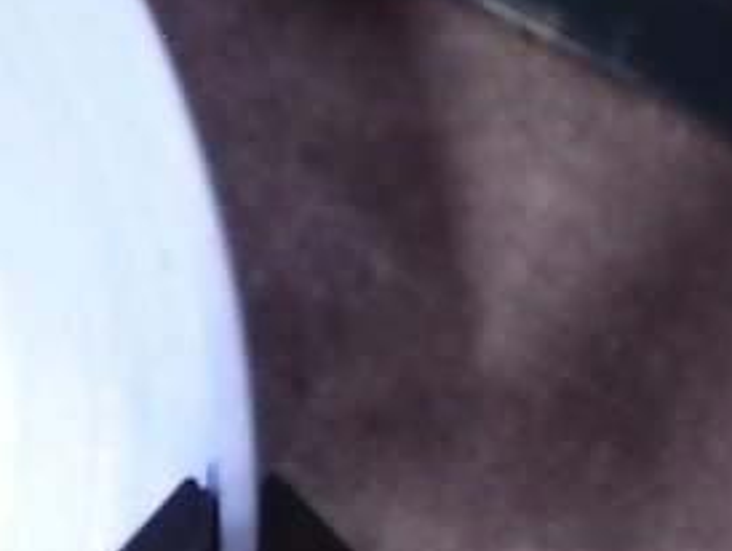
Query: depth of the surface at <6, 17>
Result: 13.3 cm
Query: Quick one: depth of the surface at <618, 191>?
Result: 11.9 cm
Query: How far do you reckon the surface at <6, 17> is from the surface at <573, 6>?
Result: 6.3 cm
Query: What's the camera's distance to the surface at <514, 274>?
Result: 12.3 cm
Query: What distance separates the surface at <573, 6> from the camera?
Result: 11.3 cm
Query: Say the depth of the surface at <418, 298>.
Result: 12.6 cm
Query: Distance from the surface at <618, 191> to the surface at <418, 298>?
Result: 2.3 cm
